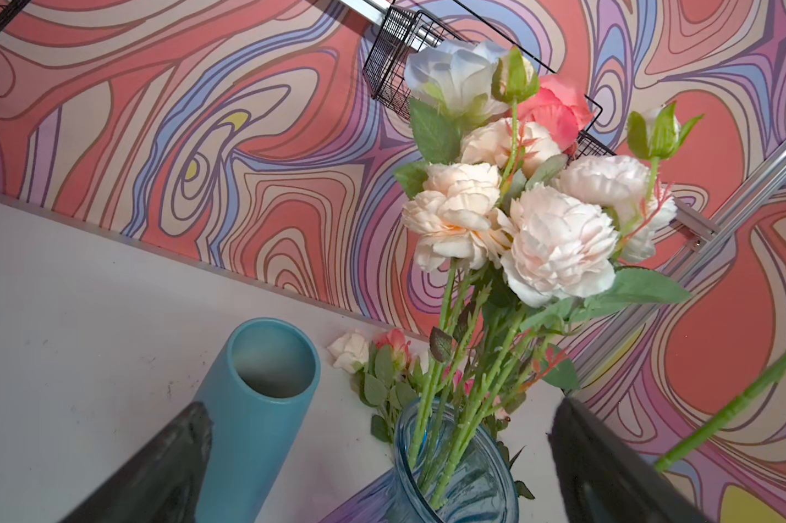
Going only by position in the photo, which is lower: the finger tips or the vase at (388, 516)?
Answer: the vase at (388, 516)
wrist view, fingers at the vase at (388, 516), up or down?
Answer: down
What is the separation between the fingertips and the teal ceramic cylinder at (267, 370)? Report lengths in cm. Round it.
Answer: roughly 24 centimeters
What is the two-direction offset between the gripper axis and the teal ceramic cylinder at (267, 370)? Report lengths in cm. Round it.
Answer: left by 9 centimeters, down by 15 centimeters
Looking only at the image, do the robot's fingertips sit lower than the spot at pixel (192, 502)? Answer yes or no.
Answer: no
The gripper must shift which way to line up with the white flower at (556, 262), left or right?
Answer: right
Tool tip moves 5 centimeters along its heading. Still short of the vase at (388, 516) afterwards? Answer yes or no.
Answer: yes
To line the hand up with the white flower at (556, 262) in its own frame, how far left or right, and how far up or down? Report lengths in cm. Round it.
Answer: right by 10 centimeters, down by 2 centimeters
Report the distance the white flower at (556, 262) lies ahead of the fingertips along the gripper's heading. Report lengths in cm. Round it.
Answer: roughly 10 centimeters
